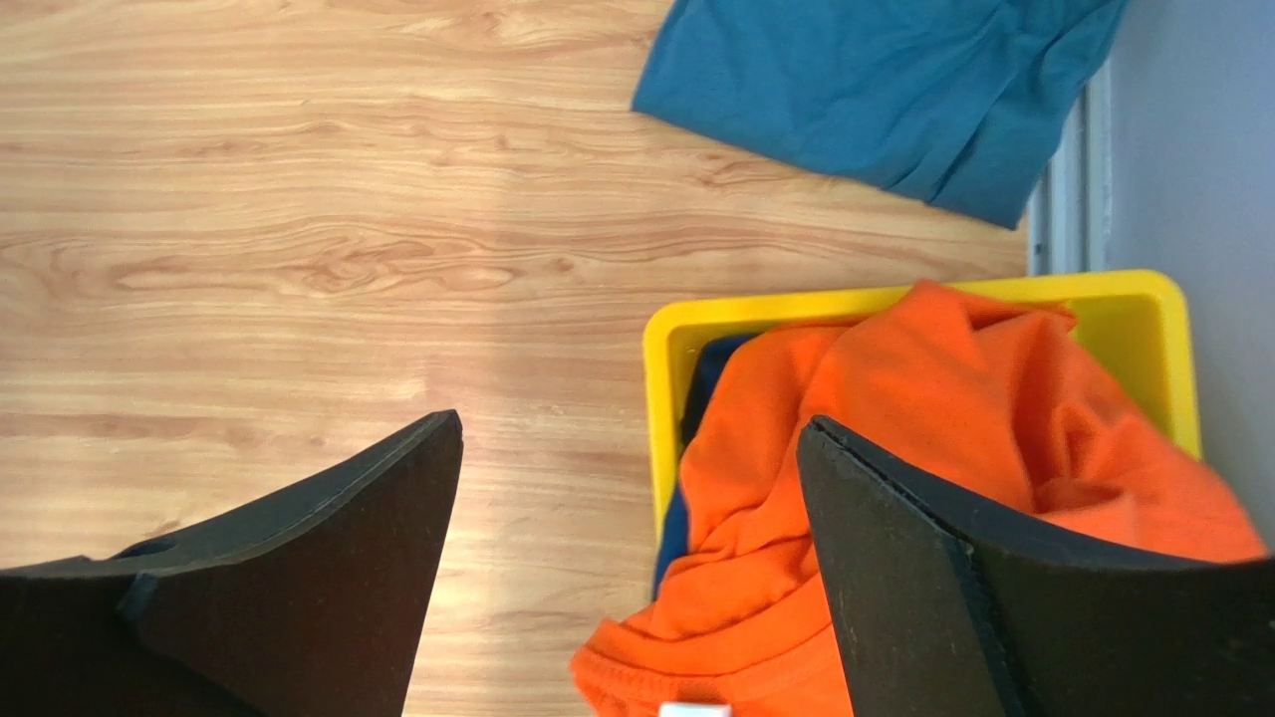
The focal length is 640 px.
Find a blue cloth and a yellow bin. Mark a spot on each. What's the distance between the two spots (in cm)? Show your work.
Blue cloth: at (904, 96), depth ~ 33.8 cm
Yellow bin: at (1127, 305), depth ~ 30.3 cm
Offset across the image ~ 14.6 cm
Depth offset = 33.8 - 30.3 = 3.5 cm
Straight-line distance = sqrt(offset across the image**2 + depth offset**2) = sqrt(14.6**2 + 3.5**2) = 15.0 cm
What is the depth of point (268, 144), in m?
0.397
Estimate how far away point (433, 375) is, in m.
0.382
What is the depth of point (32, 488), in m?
0.400
